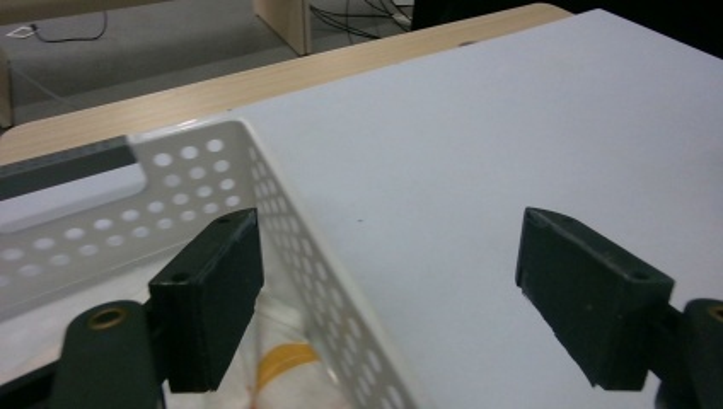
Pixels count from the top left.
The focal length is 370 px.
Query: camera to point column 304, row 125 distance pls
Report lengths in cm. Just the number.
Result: 35.7
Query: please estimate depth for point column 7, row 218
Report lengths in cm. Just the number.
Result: 21.3
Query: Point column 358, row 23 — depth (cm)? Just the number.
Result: 195.6
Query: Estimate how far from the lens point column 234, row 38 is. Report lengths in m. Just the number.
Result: 1.938
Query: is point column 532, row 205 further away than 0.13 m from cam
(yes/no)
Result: Yes
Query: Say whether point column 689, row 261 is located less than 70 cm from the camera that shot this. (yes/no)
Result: Yes
